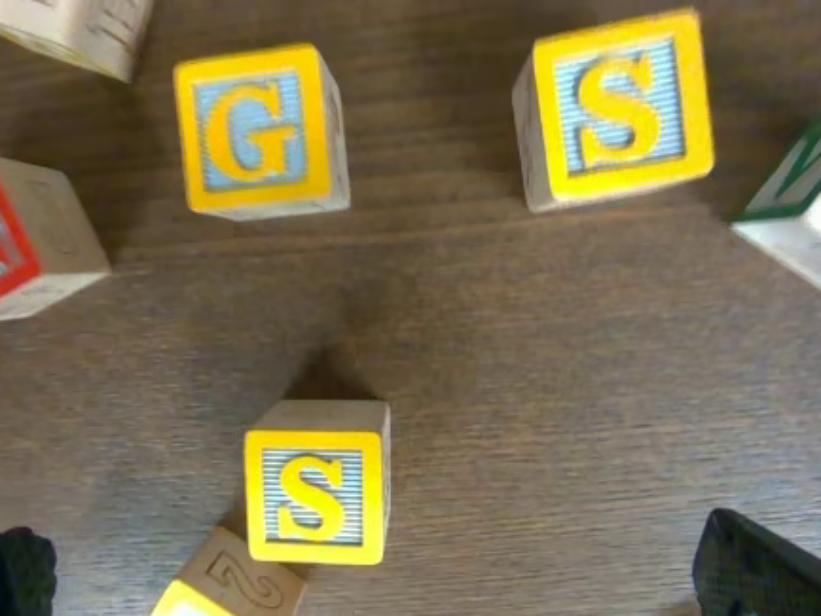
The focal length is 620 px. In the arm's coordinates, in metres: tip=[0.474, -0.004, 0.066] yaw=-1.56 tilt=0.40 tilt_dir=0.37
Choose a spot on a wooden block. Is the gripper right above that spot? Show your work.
Wooden block: pixel (613, 129)
Spot straight below the gripper: (377, 483)
Gap right in the image ≈ 0.045 m
Gap up in the image ≈ 0.074 m
Image right, in the arm's axes = (cos(yaw), sin(yaw)) = (cos(-1.56), sin(-1.56)) = (0.011, -1.000)
Image up, in the arm's axes = (-sin(yaw), cos(yaw)) = (1.000, 0.011)
Move = gap right * image right + gap up * image up = 0.045 * (0.011, -1.000) + 0.074 * (1.000, 0.011) = (0.074, -0.044) m
New position = tip + move = (0.474, -0.004) + (0.074, -0.044) = (0.548, -0.048) m
Length of the move = sqrt(0.074^2 + (-0.044)^2) = 0.086 m
Lined up (within 0.02 m)? 0.086 >= 0.02, so no
